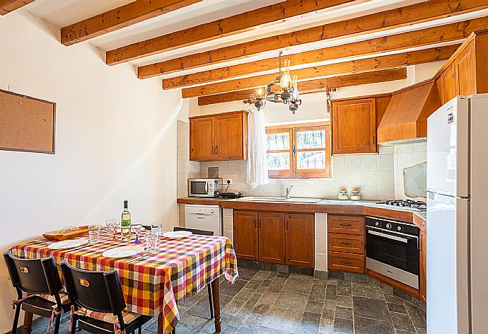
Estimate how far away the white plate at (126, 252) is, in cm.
192.0
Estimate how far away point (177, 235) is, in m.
2.48
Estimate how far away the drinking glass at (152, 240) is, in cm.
203.7
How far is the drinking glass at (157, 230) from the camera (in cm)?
216.0
